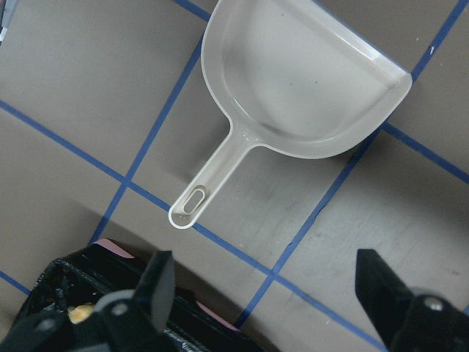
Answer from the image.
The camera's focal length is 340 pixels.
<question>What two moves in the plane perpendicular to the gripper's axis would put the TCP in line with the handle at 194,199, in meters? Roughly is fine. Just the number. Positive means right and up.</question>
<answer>-0.07, -0.04</answer>
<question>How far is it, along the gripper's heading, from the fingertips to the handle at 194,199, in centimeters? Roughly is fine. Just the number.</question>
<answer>22</answer>
